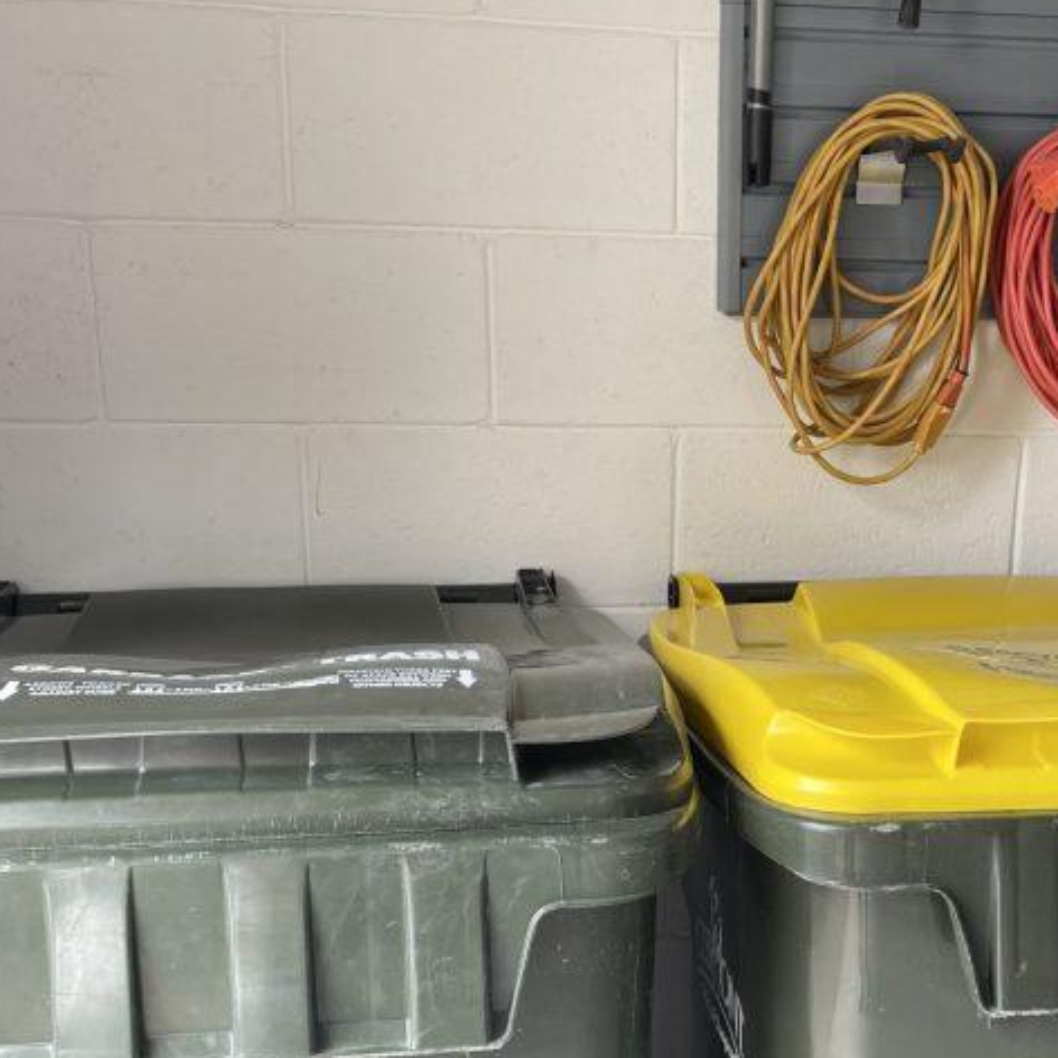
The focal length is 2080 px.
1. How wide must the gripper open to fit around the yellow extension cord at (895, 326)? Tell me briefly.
Approximately 0.7 ft.
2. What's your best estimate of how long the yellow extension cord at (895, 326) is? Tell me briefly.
1.3 ft, roughly.
